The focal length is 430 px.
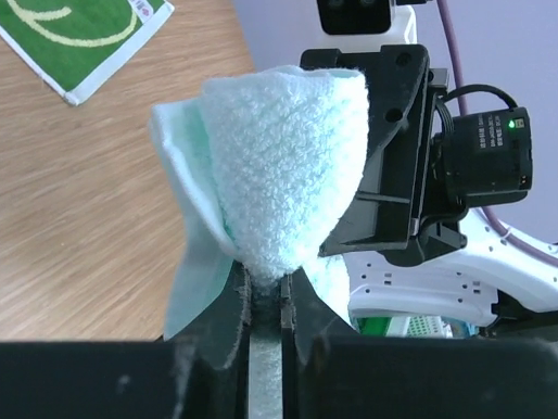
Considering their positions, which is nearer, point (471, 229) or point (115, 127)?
point (471, 229)

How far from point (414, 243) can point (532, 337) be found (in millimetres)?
246

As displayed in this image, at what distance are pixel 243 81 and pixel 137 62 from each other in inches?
17.65

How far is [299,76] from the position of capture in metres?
0.122

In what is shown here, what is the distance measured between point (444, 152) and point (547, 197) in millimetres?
550

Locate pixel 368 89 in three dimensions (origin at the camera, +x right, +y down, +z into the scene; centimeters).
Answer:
(4.4, -5.9, 21.1)

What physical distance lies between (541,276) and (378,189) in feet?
0.941

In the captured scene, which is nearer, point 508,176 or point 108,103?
point 508,176

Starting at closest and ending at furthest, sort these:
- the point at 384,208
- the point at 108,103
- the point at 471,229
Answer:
the point at 384,208, the point at 471,229, the point at 108,103

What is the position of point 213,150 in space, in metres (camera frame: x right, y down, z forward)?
(-0.020, -0.018, 0.128)

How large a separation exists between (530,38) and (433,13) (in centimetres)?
14.2

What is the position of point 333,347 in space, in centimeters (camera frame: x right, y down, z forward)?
(0.4, 1.1, 3.5)

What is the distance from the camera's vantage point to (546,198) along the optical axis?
710 millimetres

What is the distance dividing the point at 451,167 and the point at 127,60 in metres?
0.400

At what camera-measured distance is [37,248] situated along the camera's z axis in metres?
0.383

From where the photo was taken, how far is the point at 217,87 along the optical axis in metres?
0.127

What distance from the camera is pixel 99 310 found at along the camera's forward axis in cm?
42.5

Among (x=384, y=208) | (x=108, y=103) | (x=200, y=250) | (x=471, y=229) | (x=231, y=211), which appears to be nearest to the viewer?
(x=231, y=211)

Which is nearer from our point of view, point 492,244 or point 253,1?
point 492,244

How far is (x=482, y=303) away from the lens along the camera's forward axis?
19.21 inches

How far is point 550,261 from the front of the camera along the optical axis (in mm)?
418

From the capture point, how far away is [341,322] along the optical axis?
0.089m

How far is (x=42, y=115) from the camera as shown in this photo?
40.6 centimetres
